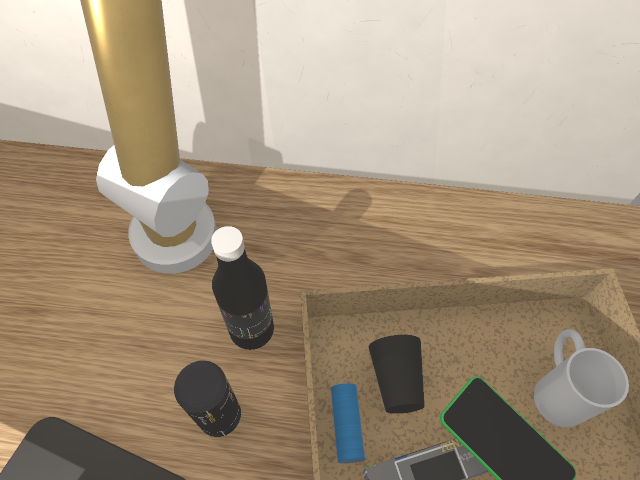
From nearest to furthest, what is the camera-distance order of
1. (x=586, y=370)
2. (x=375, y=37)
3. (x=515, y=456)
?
(x=515, y=456) → (x=586, y=370) → (x=375, y=37)

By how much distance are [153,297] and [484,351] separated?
0.452 m

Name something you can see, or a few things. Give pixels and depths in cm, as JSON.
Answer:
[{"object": "mug", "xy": [588, 379], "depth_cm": 63.8}, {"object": "phone", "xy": [502, 436], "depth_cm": 58.6}]

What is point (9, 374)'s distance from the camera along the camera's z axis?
2.203 ft

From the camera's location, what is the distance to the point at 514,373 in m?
0.675

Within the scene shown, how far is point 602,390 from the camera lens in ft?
2.021

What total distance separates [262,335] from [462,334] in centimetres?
26.5

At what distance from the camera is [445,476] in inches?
22.70

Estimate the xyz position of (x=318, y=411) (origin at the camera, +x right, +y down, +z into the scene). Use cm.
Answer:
(-0.2, 21.1, 64.8)

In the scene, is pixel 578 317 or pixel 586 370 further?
pixel 578 317

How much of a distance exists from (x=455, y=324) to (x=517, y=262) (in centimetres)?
14.2

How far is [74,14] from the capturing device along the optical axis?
70.1cm

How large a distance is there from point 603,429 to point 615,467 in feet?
0.140

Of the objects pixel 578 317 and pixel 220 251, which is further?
pixel 578 317

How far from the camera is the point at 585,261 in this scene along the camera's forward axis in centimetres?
76.3

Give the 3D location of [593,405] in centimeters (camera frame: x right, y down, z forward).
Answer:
(28.9, 17.5, 55.7)

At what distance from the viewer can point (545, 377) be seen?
0.641 m

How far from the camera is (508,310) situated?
719 mm
